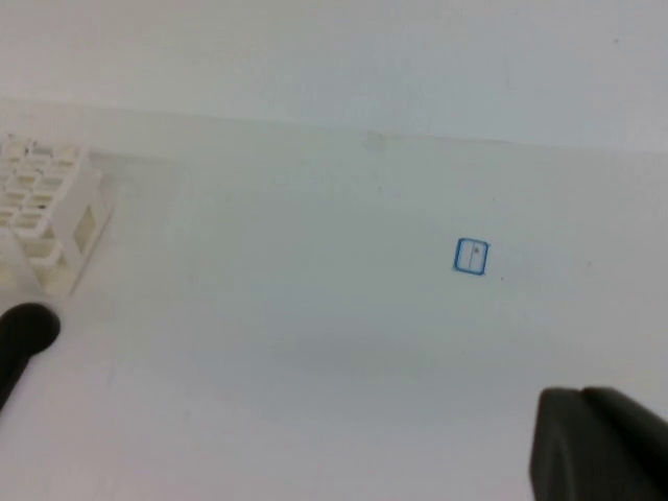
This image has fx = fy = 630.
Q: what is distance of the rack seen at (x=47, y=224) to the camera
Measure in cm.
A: approximately 43.7cm
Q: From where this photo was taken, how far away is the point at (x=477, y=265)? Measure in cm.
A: approximately 52.5cm
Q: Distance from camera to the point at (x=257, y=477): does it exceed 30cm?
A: yes
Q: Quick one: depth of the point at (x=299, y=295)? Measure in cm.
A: approximately 49.3cm
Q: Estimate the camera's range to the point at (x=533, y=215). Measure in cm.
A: approximately 57.0cm
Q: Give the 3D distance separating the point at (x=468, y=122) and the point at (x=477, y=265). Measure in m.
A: approximately 0.178m
